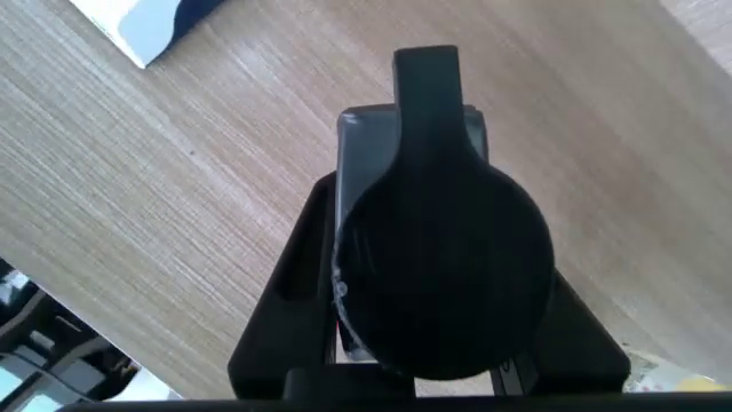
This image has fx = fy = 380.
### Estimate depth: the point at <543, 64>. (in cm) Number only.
28

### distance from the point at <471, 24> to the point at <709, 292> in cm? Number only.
28

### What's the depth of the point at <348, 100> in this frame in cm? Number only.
25

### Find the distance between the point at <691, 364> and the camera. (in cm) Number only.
29

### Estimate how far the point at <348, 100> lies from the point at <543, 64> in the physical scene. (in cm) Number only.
15

